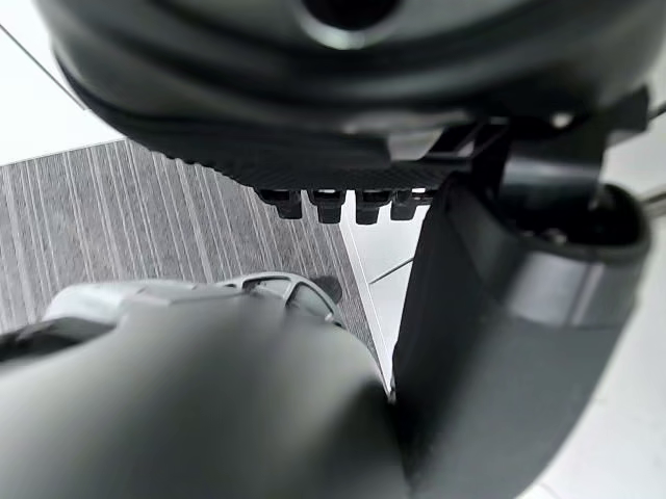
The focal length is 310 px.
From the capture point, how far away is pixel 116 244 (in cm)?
56.9

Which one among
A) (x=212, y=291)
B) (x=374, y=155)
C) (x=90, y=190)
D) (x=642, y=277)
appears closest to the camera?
(x=642, y=277)

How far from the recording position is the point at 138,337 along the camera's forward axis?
0.074m

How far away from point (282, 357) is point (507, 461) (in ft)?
0.179

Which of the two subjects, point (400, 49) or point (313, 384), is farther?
point (313, 384)

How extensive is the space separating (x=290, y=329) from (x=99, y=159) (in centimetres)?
71.0

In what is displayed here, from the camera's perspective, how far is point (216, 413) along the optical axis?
2.36 inches

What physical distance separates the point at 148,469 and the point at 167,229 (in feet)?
2.076

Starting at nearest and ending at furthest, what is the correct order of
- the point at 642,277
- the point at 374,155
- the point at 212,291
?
the point at 642,277
the point at 374,155
the point at 212,291

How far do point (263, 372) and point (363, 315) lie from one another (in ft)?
1.875

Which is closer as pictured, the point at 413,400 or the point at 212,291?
the point at 413,400

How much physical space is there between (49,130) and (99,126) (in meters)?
0.087

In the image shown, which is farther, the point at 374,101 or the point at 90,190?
the point at 90,190

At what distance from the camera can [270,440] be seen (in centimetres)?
6.0

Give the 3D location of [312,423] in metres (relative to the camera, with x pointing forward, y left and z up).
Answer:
(0.067, 0.008, -0.035)

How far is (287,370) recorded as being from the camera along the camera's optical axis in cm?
7.8

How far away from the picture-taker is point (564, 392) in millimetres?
48

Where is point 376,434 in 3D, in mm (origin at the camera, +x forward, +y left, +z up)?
(75, -7, -41)

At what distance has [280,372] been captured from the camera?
0.249ft

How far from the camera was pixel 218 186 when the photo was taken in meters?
0.619

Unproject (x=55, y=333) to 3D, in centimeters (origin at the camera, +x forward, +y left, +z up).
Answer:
(7.6, 7.3, -1.7)

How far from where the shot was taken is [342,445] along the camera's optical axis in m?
0.067

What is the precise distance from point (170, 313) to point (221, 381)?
35 mm
